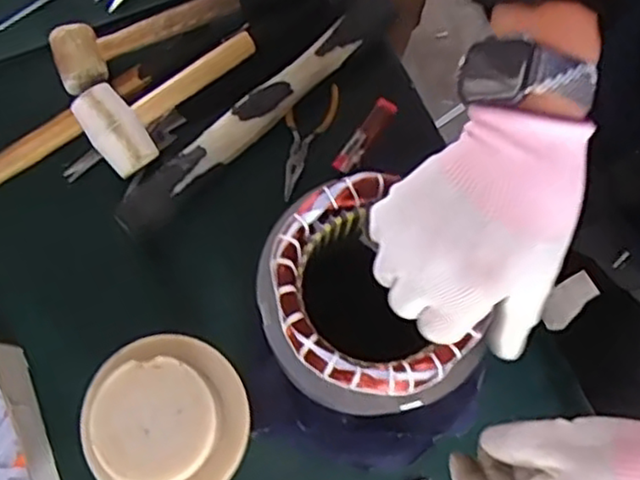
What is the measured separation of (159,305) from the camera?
1.972ft

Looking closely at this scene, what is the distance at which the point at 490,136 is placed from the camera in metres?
0.37

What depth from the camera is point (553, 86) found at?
0.34 metres

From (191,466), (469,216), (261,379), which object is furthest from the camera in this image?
(261,379)

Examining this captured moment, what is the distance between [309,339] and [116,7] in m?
0.42

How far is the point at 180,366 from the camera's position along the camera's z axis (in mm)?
424

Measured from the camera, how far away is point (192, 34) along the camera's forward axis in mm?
624

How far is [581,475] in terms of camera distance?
380 mm

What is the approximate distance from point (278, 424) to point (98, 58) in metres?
0.36

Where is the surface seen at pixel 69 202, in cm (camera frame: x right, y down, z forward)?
(-22.8, -3.4, 59.7)

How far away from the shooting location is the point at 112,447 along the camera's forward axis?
41.0 centimetres

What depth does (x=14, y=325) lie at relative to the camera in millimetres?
571

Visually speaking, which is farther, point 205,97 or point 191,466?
point 205,97

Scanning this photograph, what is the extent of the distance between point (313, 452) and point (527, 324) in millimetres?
237

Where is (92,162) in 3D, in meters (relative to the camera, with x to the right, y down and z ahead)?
(-0.211, -0.072, 0.608)

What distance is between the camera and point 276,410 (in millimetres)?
539

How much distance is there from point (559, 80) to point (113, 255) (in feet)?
1.34

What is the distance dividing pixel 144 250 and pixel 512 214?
1.174 ft

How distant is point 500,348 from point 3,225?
1.442ft

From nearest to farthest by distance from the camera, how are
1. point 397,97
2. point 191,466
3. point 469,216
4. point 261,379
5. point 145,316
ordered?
point 469,216
point 191,466
point 261,379
point 145,316
point 397,97

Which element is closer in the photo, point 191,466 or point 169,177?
point 191,466

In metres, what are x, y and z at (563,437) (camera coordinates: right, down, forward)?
(0.137, 0.111, 0.394)
